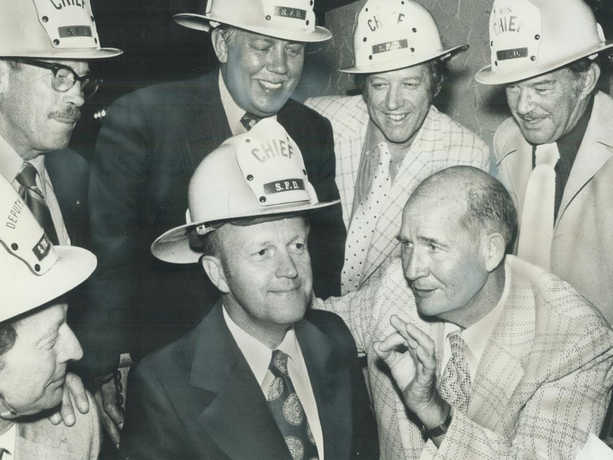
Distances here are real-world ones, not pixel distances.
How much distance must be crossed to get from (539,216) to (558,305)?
0.31m

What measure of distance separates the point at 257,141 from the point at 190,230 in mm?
358

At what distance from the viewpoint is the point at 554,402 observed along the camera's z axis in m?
2.64

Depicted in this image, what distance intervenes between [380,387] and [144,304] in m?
0.85

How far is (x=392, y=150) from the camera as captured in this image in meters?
2.91

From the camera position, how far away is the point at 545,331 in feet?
8.90

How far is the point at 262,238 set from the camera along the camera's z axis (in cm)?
254

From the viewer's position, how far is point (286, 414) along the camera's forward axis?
2.67 metres

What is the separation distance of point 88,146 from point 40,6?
46 cm

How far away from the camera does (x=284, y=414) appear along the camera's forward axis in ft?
8.73

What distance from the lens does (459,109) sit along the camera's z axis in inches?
114

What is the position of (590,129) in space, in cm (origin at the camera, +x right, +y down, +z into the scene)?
(95, -33, 279)

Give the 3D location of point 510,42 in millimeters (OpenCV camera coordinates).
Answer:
(675, -619, 2756)

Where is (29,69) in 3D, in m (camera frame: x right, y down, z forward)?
(-0.84, -0.49, 2.46)

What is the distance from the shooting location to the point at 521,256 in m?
2.81

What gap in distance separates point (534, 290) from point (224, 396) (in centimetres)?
109

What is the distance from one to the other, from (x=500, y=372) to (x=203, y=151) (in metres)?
1.22

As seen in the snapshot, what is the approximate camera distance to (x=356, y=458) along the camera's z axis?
2747 mm
